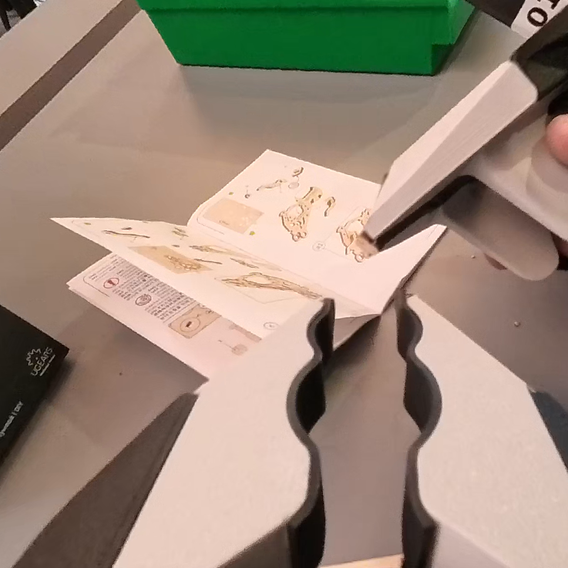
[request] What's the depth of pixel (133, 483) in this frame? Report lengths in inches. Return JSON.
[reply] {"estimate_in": 3.0}
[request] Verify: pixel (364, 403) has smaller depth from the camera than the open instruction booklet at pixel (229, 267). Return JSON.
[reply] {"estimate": true}
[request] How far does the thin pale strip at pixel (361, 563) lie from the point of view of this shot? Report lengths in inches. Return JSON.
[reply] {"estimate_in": 6.8}
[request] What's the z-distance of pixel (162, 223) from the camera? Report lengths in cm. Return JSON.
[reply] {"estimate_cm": 33.2}
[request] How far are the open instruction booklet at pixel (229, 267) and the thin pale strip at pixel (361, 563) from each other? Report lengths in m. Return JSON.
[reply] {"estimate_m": 0.161}
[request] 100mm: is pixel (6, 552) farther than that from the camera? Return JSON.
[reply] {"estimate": true}
